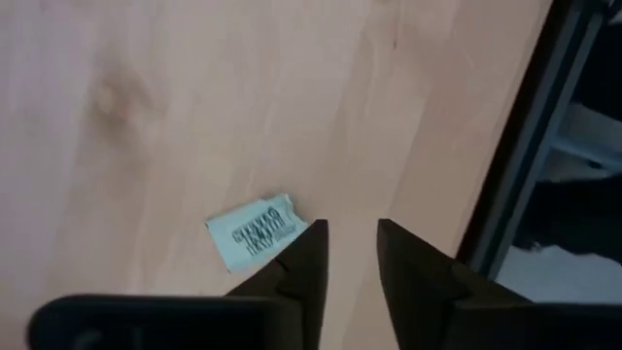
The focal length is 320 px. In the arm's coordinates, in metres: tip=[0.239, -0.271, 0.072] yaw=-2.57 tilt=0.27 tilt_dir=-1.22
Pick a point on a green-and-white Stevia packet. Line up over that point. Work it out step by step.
Green-and-white Stevia packet: pixel (256, 229)
Going straight down, the gripper lands at: (323, 199)
Error right in the picture: about -0.040 m
Error up in the picture: about -0.018 m
Picture right, in the arm's axes = (cos(yaw), sin(yaw)) = (cos(-2.57), sin(-2.57)) = (-0.841, -0.541)
Picture up, in the arm's axes = (-sin(yaw), cos(yaw)) = (0.541, -0.841)
Move = error right * picture right + error up * picture up = -0.040 * (-0.841, -0.541) + (-0.018) * (0.541, -0.841) = (0.024, 0.037) m
Target = tip + move = (0.239, -0.271) + (0.024, 0.037) = (0.263, -0.234) m
Distance to move = sqrt(0.024^2 + 0.037^2) = 0.044 m
Lined up already (within 0.02 m)? 0.044 >= 0.02, so no
